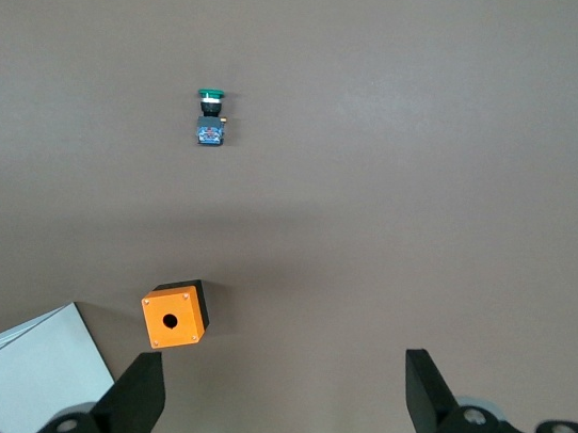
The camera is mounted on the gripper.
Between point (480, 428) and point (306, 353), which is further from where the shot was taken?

point (306, 353)

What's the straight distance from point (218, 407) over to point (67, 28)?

approximately 64.2 cm

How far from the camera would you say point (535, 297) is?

approximately 63.2 cm

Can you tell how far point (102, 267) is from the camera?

approximately 67.6 cm

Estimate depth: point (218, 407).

approximately 70.6 cm

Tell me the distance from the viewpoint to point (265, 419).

approximately 70.4 cm

